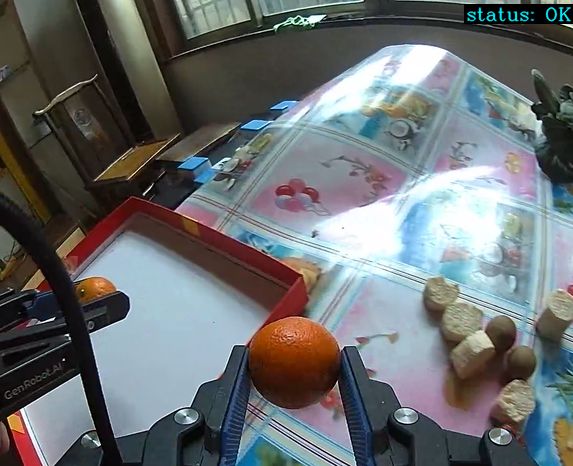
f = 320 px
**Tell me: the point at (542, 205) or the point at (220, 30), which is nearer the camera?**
the point at (542, 205)

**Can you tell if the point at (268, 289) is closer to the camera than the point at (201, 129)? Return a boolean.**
true

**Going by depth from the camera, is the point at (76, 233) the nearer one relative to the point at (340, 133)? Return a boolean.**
false

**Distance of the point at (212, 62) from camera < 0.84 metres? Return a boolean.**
false

